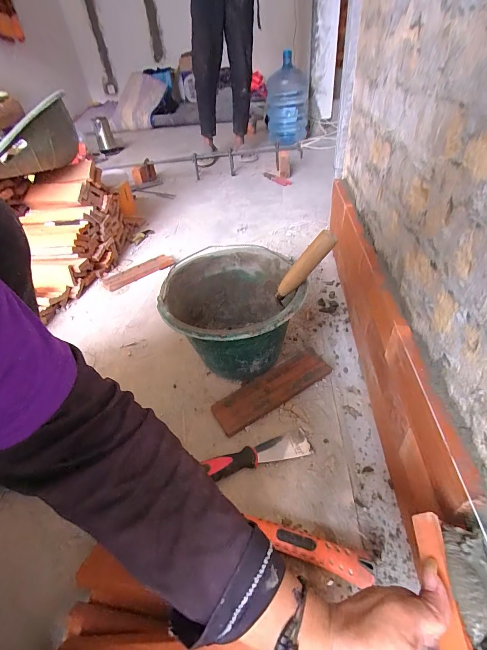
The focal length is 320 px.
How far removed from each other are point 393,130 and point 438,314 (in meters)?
0.346

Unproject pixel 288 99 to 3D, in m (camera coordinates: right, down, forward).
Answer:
(0.263, -1.331, 1.921)

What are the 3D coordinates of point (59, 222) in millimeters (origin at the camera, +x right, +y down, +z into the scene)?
(-557, -309, 948)

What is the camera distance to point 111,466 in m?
0.234

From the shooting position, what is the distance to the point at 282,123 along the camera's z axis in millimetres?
1998

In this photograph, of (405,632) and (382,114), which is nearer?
(405,632)

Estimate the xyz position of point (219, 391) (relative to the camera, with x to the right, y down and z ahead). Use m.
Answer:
(-0.048, 0.129, 0.604)

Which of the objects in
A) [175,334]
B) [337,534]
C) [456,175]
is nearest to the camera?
[456,175]

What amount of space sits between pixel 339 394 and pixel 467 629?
380 millimetres

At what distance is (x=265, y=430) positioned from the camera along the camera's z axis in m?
0.533

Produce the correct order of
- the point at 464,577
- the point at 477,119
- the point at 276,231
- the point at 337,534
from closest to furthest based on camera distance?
the point at 464,577 → the point at 477,119 → the point at 337,534 → the point at 276,231

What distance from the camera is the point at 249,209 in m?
1.390

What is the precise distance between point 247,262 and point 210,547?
540mm

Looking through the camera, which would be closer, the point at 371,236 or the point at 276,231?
the point at 371,236

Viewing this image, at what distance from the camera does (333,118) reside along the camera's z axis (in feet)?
7.140

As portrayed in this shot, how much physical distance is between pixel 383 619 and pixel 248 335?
33.3 centimetres

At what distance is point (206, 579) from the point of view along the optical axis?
215 mm

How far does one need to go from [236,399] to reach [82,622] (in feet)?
1.142

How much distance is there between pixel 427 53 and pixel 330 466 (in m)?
0.571

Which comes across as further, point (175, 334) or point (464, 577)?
point (175, 334)

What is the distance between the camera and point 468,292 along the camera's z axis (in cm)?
31.0

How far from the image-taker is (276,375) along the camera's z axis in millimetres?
597

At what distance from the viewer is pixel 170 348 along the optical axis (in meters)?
0.723
